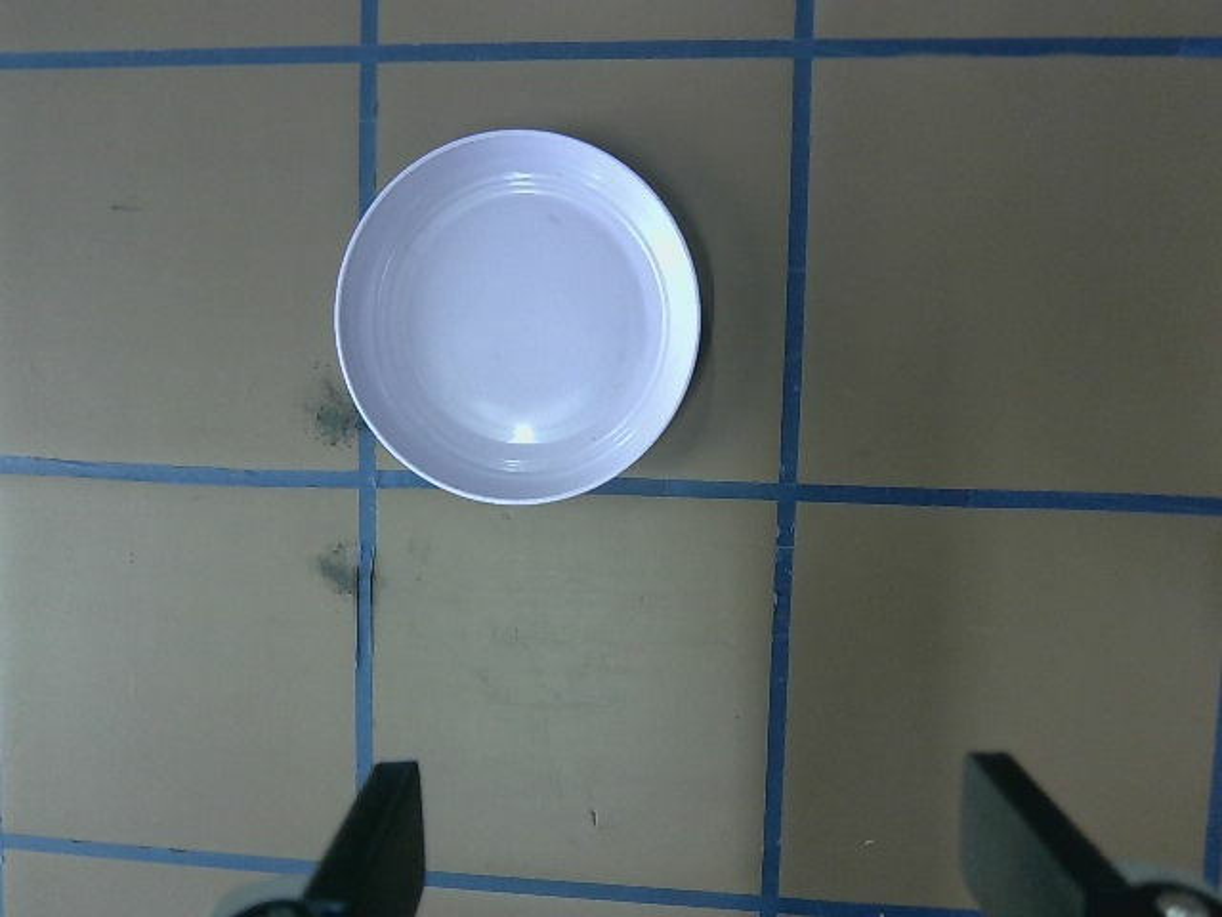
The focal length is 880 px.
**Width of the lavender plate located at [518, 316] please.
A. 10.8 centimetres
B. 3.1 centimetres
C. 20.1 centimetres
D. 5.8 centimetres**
C.

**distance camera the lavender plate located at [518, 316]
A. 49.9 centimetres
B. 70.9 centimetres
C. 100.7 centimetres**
A.

